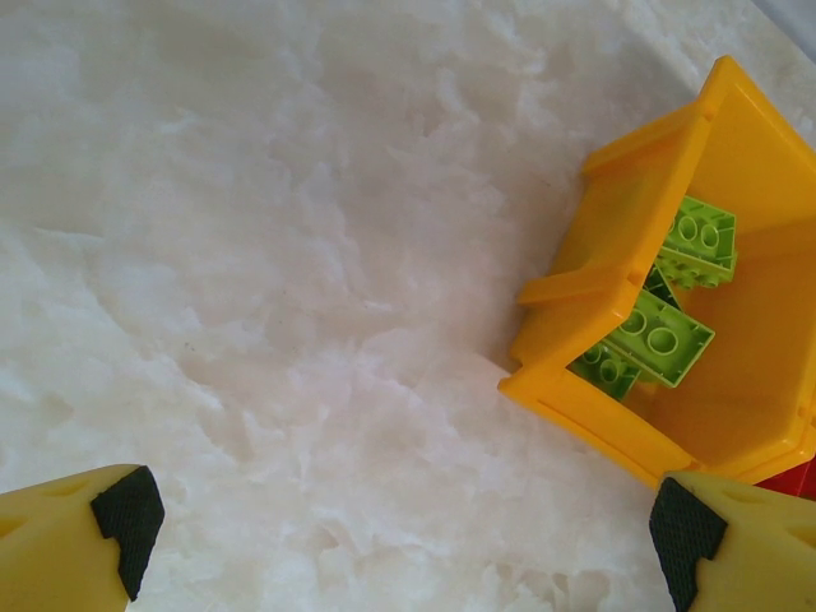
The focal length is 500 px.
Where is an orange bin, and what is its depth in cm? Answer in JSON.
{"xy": [737, 421], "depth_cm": 24.6}
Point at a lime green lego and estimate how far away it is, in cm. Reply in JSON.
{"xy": [599, 366], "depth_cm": 26.9}
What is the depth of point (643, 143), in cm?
24.4
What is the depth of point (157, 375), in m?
0.203
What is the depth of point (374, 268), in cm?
24.1
